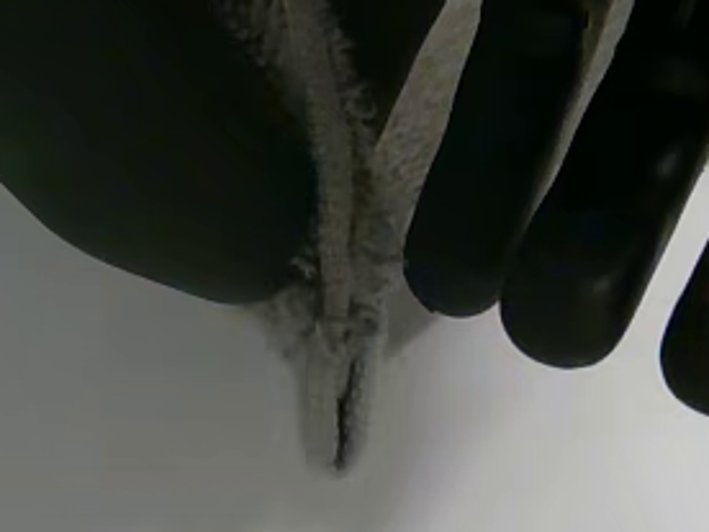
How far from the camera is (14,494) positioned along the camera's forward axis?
7.61 inches

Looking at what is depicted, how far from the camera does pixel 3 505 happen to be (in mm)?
193

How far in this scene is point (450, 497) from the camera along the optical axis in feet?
0.787

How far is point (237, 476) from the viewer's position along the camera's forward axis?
215 millimetres

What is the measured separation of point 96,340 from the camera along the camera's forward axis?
0.207m

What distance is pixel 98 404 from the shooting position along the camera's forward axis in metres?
0.204

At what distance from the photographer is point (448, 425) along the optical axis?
0.800 feet

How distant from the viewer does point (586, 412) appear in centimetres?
27.1

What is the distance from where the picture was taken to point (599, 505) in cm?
26.7
